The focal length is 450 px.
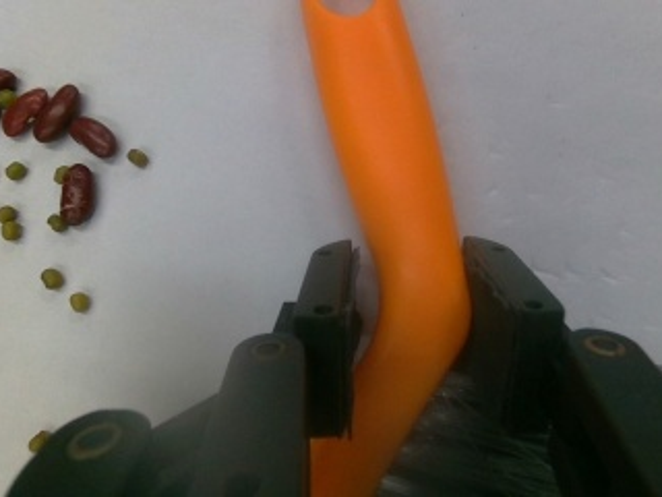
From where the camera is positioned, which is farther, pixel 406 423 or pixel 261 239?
pixel 261 239

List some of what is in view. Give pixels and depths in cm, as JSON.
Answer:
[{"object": "orange brush", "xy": [396, 187], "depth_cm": 8.8}]

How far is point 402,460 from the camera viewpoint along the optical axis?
86 millimetres

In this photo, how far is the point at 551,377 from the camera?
6.8cm

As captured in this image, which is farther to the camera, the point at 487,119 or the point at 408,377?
the point at 487,119

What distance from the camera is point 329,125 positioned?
96mm

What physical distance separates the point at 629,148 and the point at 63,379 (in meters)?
0.15

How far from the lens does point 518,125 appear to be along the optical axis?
11.1cm

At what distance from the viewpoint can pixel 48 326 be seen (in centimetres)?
11.9

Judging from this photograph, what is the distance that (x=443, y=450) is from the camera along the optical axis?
0.09 metres

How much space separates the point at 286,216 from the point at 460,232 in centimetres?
4.4

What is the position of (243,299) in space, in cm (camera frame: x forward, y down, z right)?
(11.3, 1.3, -2.1)

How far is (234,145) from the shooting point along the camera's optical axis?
0.12 meters

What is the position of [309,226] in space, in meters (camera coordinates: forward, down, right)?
(0.114, -0.005, -0.005)

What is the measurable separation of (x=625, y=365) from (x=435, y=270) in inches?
1.38

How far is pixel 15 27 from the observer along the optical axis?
0.14 m

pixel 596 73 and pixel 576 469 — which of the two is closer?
pixel 576 469

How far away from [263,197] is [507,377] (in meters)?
0.07
